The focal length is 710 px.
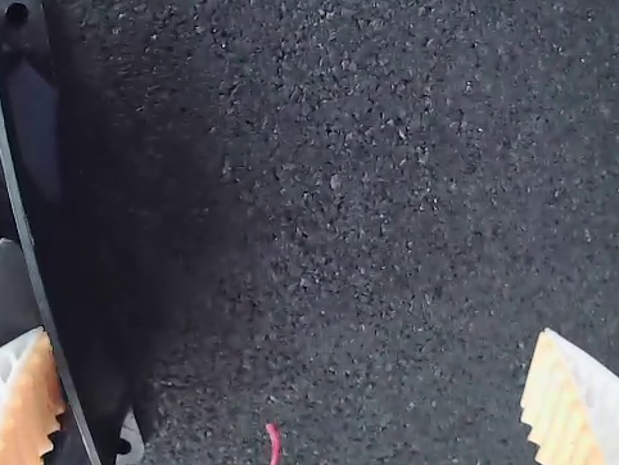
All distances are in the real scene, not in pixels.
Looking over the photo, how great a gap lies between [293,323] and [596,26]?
0.269 ft

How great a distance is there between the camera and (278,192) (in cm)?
12.3

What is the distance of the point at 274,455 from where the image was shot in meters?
0.14

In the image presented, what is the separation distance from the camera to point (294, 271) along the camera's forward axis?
12.7 cm

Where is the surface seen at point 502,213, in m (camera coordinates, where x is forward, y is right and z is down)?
(0.129, 0.036, -0.004)

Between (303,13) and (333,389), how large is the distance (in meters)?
0.07

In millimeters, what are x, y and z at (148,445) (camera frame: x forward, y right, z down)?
(135, -33, 43)

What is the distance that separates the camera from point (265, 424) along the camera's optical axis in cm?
13.7

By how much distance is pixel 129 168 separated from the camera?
118mm

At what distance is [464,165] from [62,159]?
0.07 meters

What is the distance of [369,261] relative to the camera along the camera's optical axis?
0.13 metres

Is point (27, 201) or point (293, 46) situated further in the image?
point (293, 46)

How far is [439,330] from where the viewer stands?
13.5cm

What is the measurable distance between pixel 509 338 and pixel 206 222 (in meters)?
0.06

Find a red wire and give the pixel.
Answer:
[274, 454]

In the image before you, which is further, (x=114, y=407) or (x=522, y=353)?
(x=522, y=353)

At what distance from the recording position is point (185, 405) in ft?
0.44
